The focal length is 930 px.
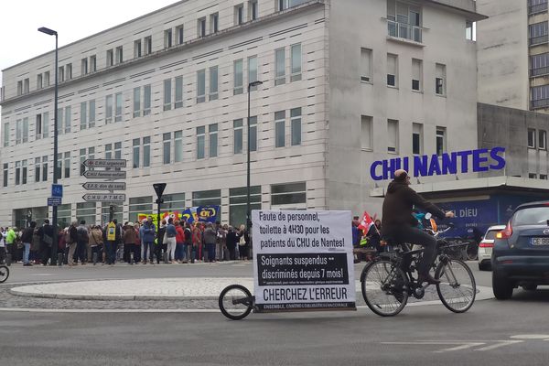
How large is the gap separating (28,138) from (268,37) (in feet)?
92.7

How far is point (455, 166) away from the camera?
146 ft

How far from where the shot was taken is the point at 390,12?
51312 millimetres

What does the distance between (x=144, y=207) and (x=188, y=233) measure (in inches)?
986

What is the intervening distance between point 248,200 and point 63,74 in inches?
1064

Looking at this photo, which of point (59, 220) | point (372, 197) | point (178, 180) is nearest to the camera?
point (372, 197)

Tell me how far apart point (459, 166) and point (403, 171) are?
3842 cm

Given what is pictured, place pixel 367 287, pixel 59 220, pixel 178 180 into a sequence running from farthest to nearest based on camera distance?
pixel 59 220
pixel 178 180
pixel 367 287

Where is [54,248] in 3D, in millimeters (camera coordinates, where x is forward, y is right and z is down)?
(34344, -8095, 2407)

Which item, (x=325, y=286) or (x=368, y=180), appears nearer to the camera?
(x=325, y=286)

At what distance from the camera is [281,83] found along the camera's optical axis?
163ft

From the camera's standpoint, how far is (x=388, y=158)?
50.0 metres

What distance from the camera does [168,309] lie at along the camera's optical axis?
41.9ft

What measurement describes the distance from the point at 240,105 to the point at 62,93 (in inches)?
795

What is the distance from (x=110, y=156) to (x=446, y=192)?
29261 millimetres

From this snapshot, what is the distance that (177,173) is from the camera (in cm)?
5700

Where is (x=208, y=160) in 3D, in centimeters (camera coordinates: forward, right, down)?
(5478, -389, -132)

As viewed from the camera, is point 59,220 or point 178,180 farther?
point 59,220

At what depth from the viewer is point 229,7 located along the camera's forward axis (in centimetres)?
5362

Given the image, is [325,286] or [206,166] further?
[206,166]

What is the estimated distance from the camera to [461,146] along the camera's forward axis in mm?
54562

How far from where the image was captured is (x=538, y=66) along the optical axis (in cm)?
7738

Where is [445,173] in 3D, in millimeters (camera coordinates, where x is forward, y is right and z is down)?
(45062, 8236, -464)
